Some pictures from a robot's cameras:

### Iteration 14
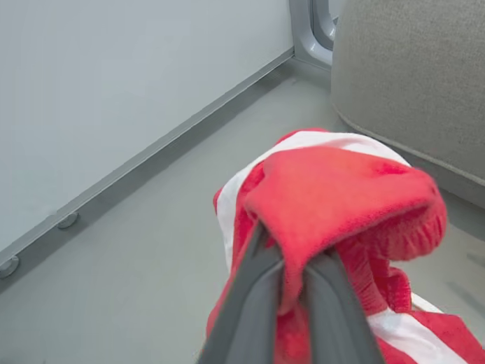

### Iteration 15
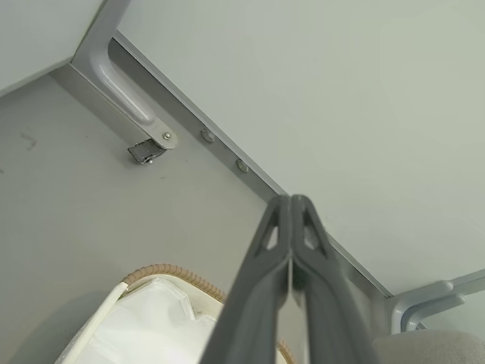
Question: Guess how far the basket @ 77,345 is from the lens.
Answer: ~30.9 centimeters

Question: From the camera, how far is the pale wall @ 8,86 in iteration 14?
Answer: ~42.0 centimeters

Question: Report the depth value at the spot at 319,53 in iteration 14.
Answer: ~70.5 centimeters

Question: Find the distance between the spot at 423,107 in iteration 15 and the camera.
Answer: ~57.2 centimeters

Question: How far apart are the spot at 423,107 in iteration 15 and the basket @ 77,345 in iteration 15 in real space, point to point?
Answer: ~60.5 centimeters

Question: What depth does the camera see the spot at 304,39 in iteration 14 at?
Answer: ~70.4 centimeters

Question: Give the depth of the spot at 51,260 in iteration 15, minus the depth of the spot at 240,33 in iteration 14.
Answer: -12.5 centimeters

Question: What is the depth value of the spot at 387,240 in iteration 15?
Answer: ~78.5 centimeters

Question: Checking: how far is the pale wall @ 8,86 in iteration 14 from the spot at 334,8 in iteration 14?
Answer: ~64.2 centimeters

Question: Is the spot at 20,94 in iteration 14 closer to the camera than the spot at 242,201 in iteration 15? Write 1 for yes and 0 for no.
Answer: 1

